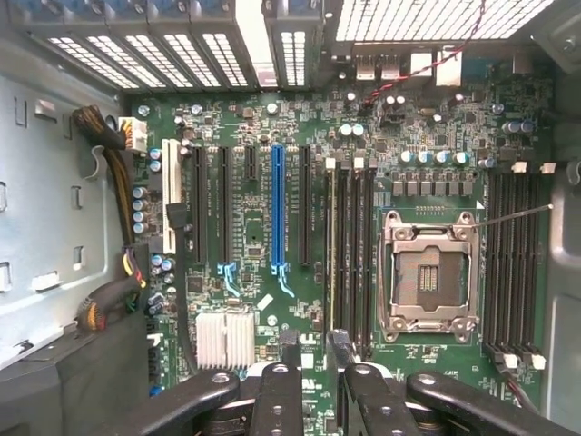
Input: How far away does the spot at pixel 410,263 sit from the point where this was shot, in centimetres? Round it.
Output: 28 centimetres
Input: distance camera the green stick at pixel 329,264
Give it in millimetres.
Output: 278 millimetres
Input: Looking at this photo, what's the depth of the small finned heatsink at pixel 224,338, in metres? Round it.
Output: 0.28 metres
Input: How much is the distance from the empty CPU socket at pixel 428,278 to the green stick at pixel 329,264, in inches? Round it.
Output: 3 inches
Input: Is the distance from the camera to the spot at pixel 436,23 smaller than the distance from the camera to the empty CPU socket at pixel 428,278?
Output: Yes
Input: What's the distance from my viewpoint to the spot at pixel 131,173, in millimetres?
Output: 279 millimetres
